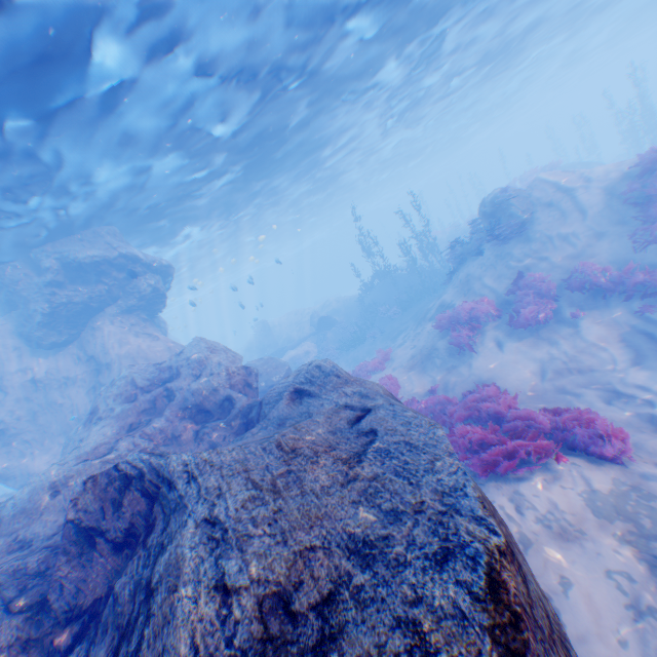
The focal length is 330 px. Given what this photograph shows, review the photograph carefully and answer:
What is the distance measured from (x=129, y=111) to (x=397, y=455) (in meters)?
13.1

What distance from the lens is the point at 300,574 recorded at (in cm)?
282

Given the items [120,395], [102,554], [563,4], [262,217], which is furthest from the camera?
[262,217]

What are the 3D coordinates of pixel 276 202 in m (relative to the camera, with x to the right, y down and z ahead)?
(-4.70, -11.39, 29.77)

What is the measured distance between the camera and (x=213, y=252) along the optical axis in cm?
3316

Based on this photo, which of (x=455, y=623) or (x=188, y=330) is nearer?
(x=455, y=623)

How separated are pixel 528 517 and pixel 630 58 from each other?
91.7 m

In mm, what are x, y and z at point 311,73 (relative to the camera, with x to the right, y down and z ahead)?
(-711, -10708, 13789)

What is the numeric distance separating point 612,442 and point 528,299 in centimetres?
738

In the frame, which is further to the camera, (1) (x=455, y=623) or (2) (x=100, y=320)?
(2) (x=100, y=320)

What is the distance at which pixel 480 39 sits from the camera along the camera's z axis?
19234 millimetres

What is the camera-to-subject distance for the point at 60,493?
23.2ft

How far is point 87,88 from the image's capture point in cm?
909

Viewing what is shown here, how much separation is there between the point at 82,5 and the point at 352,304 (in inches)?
982

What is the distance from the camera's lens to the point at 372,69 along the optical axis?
52.6ft

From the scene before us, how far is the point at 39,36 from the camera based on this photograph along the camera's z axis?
7262mm

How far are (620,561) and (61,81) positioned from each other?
15.0m

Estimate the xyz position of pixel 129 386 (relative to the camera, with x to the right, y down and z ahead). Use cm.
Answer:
(-676, 197, 1118)

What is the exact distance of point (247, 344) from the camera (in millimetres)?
38812

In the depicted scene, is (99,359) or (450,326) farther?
(99,359)

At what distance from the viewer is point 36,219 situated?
1354cm

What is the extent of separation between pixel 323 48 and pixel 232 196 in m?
12.0

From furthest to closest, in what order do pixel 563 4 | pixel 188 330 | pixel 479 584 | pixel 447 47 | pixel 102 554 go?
pixel 188 330 > pixel 563 4 > pixel 447 47 > pixel 102 554 > pixel 479 584
